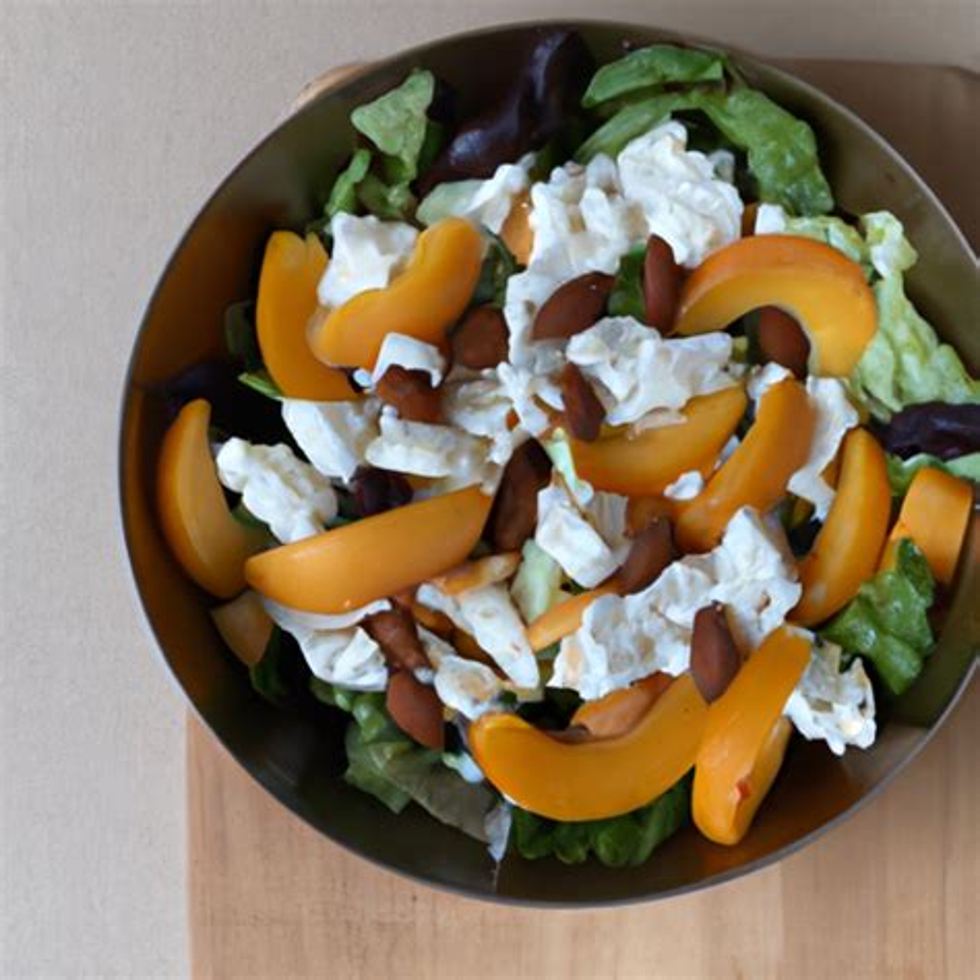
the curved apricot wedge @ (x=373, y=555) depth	43 cm
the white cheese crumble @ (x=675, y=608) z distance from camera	43 cm
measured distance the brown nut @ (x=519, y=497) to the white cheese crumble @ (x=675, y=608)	4 cm
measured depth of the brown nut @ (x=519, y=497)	44 cm
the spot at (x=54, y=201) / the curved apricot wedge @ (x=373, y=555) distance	13 cm
